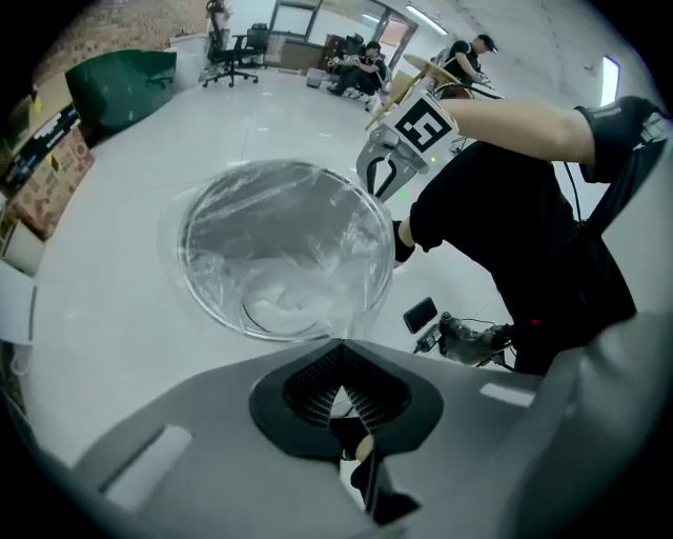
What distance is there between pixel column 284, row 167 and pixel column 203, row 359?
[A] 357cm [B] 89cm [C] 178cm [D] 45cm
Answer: [D] 45cm
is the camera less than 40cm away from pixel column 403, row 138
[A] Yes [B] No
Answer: [A] Yes
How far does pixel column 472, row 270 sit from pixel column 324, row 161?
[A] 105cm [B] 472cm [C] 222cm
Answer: [A] 105cm
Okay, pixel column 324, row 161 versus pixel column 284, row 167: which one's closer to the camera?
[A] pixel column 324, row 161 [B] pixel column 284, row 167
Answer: [B] pixel column 284, row 167
